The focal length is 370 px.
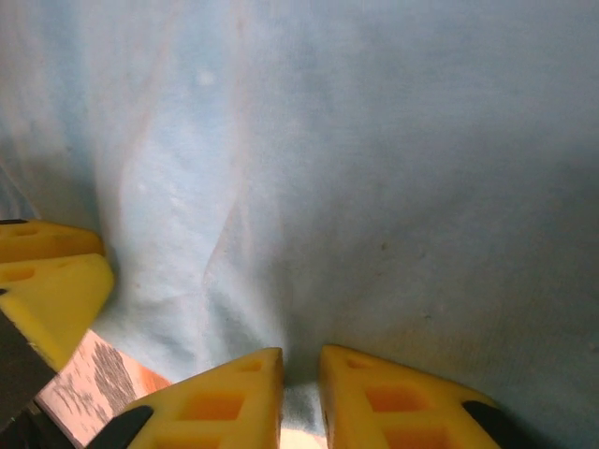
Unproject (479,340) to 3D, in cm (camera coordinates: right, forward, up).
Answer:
(3.2, 6.6, -2.1)

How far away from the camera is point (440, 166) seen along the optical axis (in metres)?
0.066

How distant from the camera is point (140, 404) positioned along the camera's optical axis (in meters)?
0.064

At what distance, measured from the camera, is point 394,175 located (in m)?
0.070

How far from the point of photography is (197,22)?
0.093m

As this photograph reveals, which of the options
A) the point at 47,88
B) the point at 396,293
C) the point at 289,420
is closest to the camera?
the point at 396,293

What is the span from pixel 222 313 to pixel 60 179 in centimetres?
12.2

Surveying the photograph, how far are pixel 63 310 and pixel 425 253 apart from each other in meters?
0.125

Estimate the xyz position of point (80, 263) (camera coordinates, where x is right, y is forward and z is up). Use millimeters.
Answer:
(-85, 138, -15)

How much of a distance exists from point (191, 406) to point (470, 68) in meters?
0.076

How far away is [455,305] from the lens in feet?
0.223

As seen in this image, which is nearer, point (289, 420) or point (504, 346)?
point (504, 346)

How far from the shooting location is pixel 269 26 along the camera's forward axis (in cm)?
7.8

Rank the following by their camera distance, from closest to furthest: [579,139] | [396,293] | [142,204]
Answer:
1. [579,139]
2. [396,293]
3. [142,204]

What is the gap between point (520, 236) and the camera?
0.202ft

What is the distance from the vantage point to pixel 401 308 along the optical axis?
7.4cm

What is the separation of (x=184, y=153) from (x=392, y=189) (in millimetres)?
65

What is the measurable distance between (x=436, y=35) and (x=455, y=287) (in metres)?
0.044

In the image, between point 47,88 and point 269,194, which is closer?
point 269,194

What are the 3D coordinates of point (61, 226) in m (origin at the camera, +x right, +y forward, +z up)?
(-0.110, 0.166, -0.001)

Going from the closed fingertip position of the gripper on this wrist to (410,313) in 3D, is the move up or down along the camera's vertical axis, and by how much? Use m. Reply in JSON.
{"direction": "up", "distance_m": 0.018}

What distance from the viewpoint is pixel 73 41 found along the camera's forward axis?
5.38 inches

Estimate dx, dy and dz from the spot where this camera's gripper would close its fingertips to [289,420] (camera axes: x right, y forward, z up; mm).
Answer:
(-5, 5, -18)

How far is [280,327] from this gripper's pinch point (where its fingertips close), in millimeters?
11

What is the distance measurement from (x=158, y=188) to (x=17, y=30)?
11.6 cm

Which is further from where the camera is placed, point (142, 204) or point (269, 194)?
point (142, 204)

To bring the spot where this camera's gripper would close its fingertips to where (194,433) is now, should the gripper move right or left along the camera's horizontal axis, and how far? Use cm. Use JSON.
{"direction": "left", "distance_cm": 1.8}
